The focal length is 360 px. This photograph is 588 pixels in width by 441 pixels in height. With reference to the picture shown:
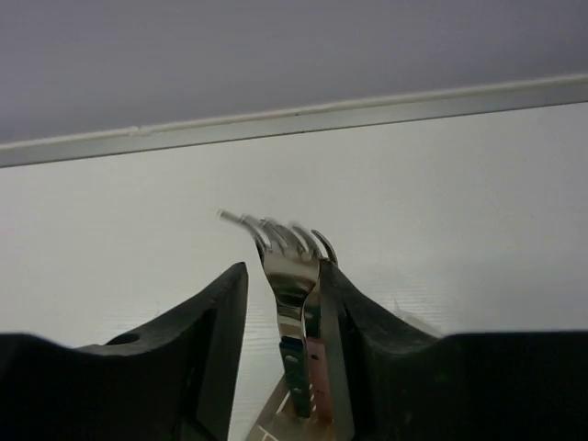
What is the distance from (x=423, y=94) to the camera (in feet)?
1.272

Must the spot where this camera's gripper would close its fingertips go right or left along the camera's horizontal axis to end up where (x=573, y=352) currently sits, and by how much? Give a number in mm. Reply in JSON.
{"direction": "right", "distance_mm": 30}

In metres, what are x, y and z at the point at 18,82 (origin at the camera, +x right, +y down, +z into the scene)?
(-0.264, -0.134, 0.342)

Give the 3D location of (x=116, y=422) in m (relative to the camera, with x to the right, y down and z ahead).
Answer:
(-0.026, 0.029, 0.052)

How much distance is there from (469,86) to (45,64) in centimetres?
41.4

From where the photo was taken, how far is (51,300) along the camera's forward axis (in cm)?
38.2

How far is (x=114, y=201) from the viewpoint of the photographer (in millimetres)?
405

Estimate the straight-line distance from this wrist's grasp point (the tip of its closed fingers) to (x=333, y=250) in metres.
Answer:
0.197

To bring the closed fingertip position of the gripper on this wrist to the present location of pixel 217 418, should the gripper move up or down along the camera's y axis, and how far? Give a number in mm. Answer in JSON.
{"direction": "down", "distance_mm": 33}

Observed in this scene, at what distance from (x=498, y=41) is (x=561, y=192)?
0.152 m

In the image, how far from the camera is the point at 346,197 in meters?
0.367

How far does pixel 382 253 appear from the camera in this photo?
1.140 ft

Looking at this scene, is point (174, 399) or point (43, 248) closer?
point (174, 399)

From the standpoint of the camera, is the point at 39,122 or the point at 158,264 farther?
the point at 39,122

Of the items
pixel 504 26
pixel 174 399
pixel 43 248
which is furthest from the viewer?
pixel 43 248

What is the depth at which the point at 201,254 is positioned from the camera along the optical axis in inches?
14.69

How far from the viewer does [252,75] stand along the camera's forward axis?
13.90 inches

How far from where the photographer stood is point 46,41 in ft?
0.974

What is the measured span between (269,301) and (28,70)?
30.7 centimetres

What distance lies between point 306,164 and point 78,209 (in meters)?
0.263

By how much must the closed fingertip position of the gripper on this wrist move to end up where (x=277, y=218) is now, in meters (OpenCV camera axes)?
(-0.013, -0.024, 0.223)

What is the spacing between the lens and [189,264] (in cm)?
37.2

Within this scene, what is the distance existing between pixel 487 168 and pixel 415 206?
0.080 metres

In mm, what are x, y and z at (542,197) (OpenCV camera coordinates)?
(233, -25, 339)

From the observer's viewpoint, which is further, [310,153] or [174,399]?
[310,153]

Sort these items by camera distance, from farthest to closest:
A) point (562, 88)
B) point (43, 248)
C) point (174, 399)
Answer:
1. point (43, 248)
2. point (562, 88)
3. point (174, 399)

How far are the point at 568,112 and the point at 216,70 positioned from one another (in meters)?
0.348
